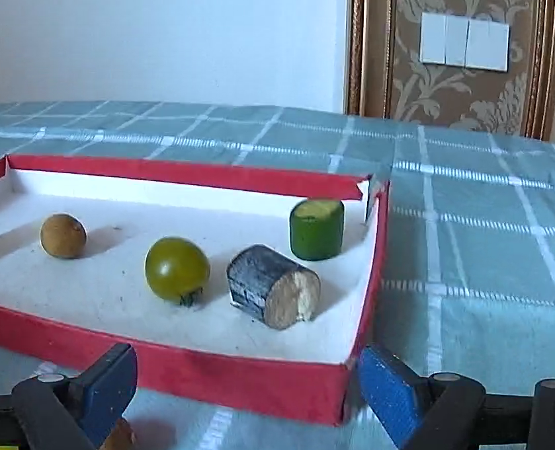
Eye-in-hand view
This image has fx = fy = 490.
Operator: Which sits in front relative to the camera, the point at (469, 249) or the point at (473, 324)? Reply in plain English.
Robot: Of the point at (473, 324) and the point at (469, 249), the one nearer the lens is the point at (473, 324).
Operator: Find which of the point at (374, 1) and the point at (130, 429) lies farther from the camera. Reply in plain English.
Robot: Between the point at (374, 1) and the point at (130, 429), the more distant from the lens is the point at (374, 1).
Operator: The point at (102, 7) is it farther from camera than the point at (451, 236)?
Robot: yep
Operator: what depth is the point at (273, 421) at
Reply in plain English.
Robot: The distance between the lens and the point at (273, 421) is 194 millimetres.
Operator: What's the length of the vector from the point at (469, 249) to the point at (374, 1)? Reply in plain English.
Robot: The distance separating the point at (469, 249) and the point at (374, 1) is roughly 580 millimetres.
